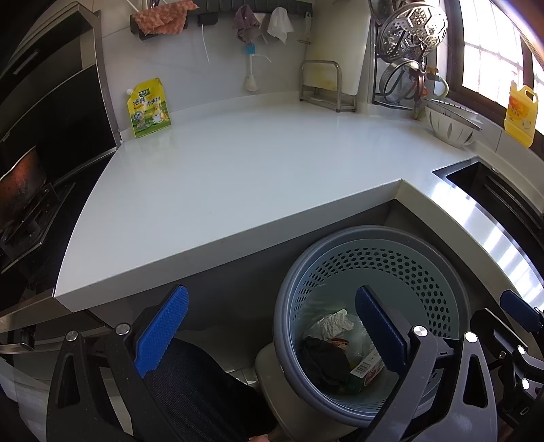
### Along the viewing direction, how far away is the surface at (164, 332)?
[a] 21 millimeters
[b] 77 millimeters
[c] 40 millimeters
b

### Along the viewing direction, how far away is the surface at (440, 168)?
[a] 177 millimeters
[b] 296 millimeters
b

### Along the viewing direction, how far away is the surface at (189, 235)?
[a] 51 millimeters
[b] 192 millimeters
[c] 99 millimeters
b

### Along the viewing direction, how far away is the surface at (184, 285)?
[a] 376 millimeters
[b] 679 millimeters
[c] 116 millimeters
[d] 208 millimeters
d

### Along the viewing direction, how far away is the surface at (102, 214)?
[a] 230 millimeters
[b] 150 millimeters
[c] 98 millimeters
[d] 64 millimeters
a

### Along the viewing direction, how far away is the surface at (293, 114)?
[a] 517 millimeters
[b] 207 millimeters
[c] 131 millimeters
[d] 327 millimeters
a

